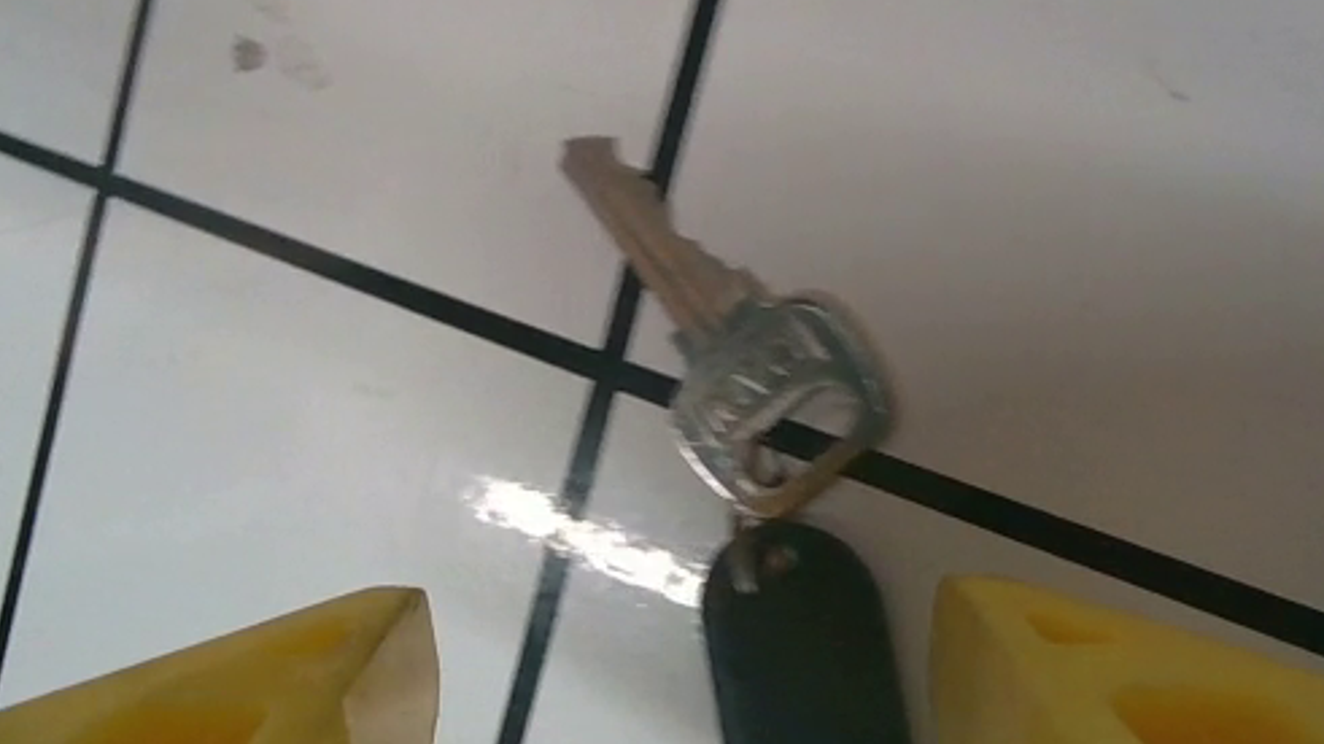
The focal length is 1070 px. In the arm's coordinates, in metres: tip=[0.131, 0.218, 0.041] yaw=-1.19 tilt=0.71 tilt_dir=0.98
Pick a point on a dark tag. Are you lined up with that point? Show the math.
Dark tag: at (804, 710)
Where the gripper would land if lowered vertically: (792, 579)
Offset right in the image ≈ 0.001 m
Offset up in the image ≈ -0.013 m
Image right, in the arm's axes = (cos(yaw), sin(yaw)) = (cos(-1.19), sin(-1.19)) = (0.372, -0.928)
Image up, in the arm's axes = (-sin(yaw), cos(yaw)) = (0.928, 0.372)
Move = offset right × image right + offset up × image up = 0.001 × (0.372, -0.928) + (-0.013) × (0.928, 0.372) = (-0.012, -0.006) m
Goal = tip + move = (0.131, 0.218) + (-0.012, -0.006) = (0.119, 0.212) m
Distance to move = √((-0.012)² + (-0.006)²) = 0.013 m
Lined up (within 0.02 m)? 0.013 < 0.02, so yes
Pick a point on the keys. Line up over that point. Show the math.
Keys: at (729, 346)
Where the gripper would land if lowered vertically: (792, 579)
Offset right in the image ≈ -0.008 m
Offset up in the image ≈ 0.026 m
Image right, in the arm's axes = (cos(yaw), sin(yaw)) = (cos(-1.19), sin(-1.19)) = (0.372, -0.928)
Image up, in the arm's axes = (-sin(yaw), cos(yaw)) = (0.928, 0.372)
Move = offset right × image right + offset up × image up = -0.008 × (0.372, -0.928) + 0.026 × (0.928, 0.372) = (0.021, 0.017) m
Goal = tip + move = (0.131, 0.218) + (0.021, 0.017) = (0.152, 0.235) m
Distance to move = √(0.021² + 0.017²) = 0.027 m
Lined up before moving (within 0.02 m)? 0.027 ≥ 0.02, so no
